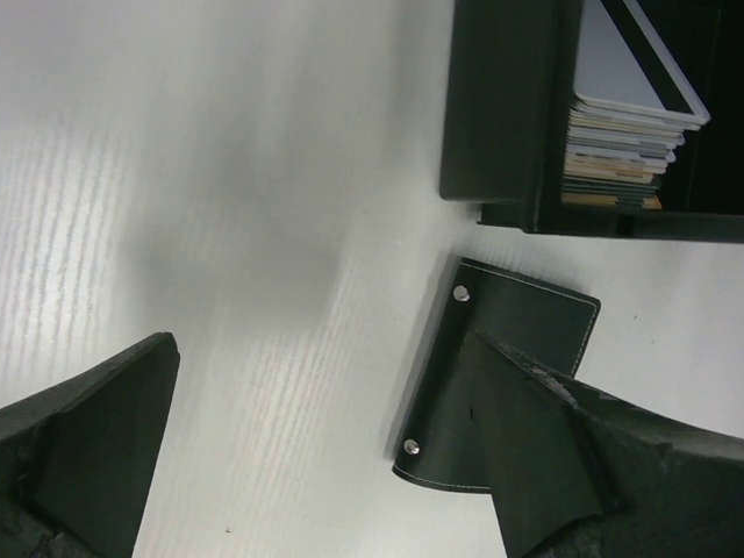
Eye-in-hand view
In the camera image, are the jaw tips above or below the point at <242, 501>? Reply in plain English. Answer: In the camera image, the jaw tips are above the point at <242, 501>.
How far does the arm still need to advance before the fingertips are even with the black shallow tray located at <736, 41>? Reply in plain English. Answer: Measured along the approach axis, the fingertips are short of the black shallow tray located at <736, 41> by 15.9 cm.
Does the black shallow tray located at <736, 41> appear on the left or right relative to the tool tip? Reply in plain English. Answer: To reach the black shallow tray located at <736, 41>, the hand has to go right.
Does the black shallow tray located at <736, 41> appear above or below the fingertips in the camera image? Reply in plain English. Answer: The black shallow tray located at <736, 41> appears above the fingertips in the camera image.
